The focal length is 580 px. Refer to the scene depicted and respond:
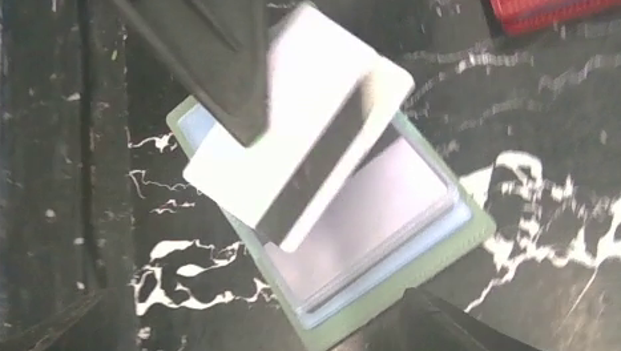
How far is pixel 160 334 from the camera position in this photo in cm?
30.0

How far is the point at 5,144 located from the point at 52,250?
0.086m

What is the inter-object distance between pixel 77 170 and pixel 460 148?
0.742ft

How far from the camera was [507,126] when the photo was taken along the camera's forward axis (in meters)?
0.280

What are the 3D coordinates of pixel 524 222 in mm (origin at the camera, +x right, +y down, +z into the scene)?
(95, 22, 265)

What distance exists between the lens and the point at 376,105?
0.236 meters

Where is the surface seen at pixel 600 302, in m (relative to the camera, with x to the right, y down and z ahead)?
(0.121, 0.054, 0.247)

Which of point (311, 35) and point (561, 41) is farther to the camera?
point (561, 41)

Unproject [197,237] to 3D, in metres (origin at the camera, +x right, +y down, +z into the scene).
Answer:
(-0.062, 0.034, 0.310)

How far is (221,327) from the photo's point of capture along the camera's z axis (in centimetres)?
29.1

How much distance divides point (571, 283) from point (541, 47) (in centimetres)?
11.2

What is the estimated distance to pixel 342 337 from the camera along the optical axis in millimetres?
267

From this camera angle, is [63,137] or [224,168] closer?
[224,168]

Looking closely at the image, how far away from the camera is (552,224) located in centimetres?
26.1

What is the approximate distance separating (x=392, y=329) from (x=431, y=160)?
3.15 inches

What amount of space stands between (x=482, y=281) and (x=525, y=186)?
0.047 metres

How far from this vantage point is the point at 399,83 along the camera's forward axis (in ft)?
0.780

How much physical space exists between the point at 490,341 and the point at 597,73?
0.211 meters

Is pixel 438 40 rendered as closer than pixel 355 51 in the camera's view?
No

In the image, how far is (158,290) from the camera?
0.307m

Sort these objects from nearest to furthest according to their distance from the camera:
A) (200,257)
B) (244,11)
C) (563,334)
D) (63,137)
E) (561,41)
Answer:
(244,11) < (563,334) < (561,41) < (200,257) < (63,137)

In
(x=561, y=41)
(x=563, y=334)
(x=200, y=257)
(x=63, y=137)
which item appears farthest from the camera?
(x=63, y=137)

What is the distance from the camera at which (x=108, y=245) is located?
32.8 centimetres
